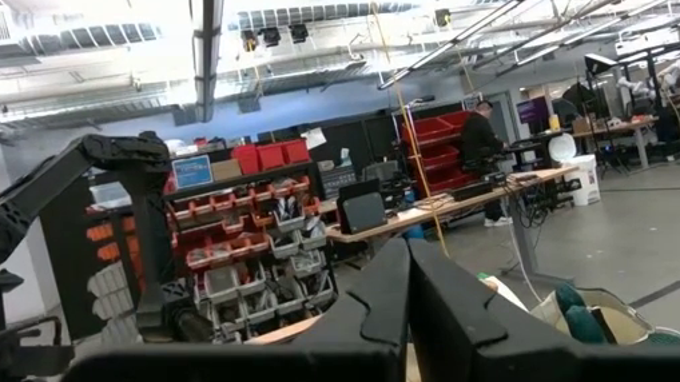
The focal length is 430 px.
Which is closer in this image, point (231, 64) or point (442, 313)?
point (442, 313)

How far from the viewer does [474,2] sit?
4.529 meters

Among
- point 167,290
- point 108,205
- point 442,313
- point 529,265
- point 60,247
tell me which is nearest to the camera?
point 442,313

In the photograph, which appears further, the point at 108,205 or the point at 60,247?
the point at 60,247

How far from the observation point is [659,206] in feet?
12.803

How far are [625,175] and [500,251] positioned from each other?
2.812 metres

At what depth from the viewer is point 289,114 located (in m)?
4.949

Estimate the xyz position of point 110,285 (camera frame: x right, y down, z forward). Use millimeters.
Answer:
(-1369, 562, 2623)

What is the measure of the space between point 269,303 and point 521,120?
398.6cm

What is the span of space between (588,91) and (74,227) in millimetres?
5527

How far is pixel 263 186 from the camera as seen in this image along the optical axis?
7.867 feet

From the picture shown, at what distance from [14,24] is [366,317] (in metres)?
4.052

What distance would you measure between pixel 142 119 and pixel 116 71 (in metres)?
0.830

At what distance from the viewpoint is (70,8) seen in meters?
3.379

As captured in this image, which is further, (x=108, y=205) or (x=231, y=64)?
(x=231, y=64)

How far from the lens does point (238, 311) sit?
7.676 feet

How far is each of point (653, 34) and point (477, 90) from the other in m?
2.245

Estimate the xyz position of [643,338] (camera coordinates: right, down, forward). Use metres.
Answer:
(0.198, 0.096, 0.268)

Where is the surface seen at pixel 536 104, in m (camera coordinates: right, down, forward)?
(2.365, -1.035, 4.981)

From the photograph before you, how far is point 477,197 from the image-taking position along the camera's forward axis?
2.743 metres

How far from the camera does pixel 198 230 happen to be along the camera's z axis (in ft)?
7.801

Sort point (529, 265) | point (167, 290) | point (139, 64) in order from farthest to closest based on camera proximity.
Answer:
1. point (139, 64)
2. point (529, 265)
3. point (167, 290)

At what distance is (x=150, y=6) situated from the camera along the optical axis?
3521 mm
